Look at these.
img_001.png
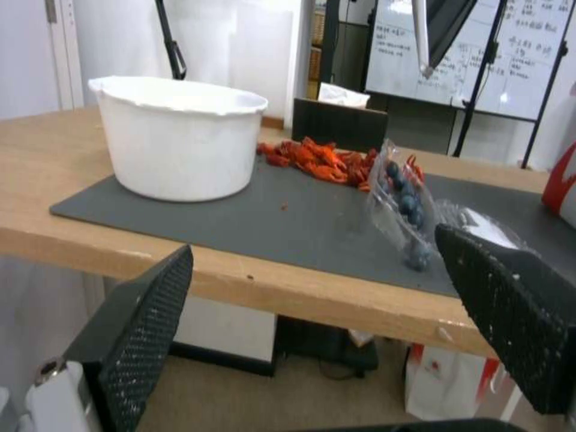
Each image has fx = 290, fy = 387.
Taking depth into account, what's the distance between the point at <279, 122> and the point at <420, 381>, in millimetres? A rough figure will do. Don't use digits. eight hundred eighty-five millimetres
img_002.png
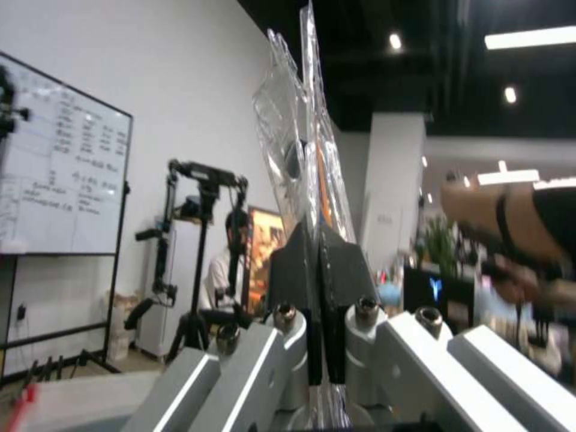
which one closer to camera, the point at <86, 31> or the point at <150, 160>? the point at <86, 31>
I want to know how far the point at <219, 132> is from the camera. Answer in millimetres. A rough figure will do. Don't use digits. three thousand eighty-four millimetres
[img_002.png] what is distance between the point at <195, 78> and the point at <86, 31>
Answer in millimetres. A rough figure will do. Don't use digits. nine hundred thirty-four millimetres
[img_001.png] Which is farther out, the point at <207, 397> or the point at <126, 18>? the point at <207, 397>
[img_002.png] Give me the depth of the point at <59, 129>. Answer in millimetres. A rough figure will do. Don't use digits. one thousand nine hundred twenty-eight millimetres
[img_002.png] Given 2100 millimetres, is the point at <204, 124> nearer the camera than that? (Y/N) N
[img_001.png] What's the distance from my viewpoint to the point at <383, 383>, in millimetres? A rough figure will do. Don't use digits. one thousand two hundred twenty-five millimetres
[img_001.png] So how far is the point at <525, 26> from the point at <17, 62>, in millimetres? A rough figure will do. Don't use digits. two thousand nine hundred ninety-eight millimetres
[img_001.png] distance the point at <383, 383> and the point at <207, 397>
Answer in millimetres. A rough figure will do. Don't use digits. seven hundred twenty-four millimetres
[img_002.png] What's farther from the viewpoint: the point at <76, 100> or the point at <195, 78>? the point at <195, 78>
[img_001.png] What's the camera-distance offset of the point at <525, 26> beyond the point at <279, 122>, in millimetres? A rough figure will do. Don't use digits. one thousand two hundred ninety-nine millimetres
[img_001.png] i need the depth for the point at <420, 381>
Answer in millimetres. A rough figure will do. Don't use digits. one thousand eighty-one millimetres
